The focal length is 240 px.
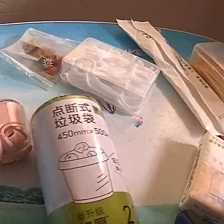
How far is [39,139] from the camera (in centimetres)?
13.3

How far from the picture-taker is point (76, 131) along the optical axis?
0.419 feet

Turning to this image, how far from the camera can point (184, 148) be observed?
193 millimetres

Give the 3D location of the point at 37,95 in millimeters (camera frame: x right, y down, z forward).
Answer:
(-64, -15, 201)

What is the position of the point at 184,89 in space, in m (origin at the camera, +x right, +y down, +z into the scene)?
(0.072, -0.023, 0.227)

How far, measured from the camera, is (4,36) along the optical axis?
252 mm

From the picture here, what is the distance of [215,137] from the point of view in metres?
0.18

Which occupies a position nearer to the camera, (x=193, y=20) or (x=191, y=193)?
(x=191, y=193)

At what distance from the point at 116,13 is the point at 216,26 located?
0.35 metres

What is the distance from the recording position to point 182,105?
226mm

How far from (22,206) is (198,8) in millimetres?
750

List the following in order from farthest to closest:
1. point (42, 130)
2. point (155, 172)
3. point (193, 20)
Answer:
point (193, 20) > point (155, 172) > point (42, 130)

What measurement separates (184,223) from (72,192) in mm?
55

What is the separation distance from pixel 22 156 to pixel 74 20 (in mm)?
604

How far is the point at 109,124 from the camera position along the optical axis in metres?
0.19

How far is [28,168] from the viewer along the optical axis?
0.15 meters

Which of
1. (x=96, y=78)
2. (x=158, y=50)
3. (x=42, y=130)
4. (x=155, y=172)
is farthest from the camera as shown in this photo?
(x=158, y=50)

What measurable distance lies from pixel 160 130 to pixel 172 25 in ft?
2.03

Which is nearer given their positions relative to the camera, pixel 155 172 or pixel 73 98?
pixel 73 98

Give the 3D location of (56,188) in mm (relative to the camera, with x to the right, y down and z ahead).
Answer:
(-27, 38, 112)

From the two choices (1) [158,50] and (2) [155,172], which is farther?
(1) [158,50]

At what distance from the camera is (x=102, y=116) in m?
0.15

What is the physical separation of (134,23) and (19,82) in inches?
6.68
